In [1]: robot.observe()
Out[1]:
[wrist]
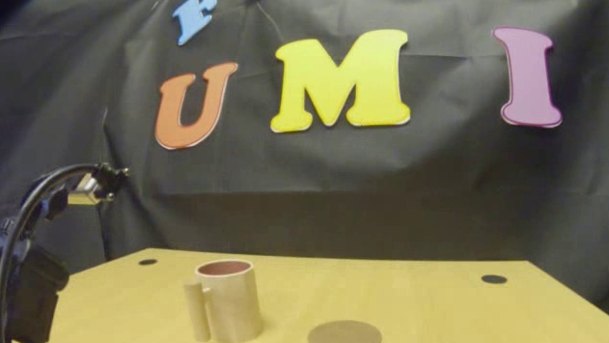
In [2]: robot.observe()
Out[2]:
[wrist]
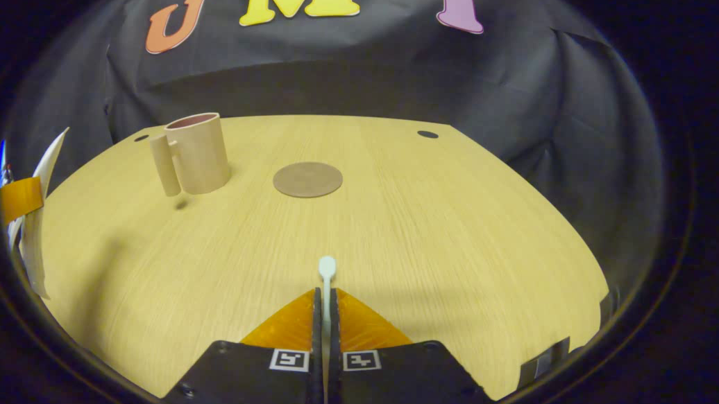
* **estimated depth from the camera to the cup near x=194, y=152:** 19.7 centimetres
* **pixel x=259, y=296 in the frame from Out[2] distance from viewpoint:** 13.5 centimetres
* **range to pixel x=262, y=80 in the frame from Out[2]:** 48.3 centimetres
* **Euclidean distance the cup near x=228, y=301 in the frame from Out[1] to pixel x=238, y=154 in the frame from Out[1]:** 56.7 centimetres
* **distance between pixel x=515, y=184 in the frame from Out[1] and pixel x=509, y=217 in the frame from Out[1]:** 8.8 centimetres
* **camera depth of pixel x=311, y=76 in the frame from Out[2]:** 49.0 centimetres
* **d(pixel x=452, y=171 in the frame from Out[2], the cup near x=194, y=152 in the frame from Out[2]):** 36.2 centimetres
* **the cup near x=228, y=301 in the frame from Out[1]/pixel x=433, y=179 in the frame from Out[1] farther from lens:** Pixel x=433, y=179 in the frame from Out[1]
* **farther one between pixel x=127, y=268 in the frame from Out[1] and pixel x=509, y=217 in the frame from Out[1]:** Pixel x=127, y=268 in the frame from Out[1]
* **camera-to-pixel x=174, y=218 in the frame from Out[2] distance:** 18.2 centimetres
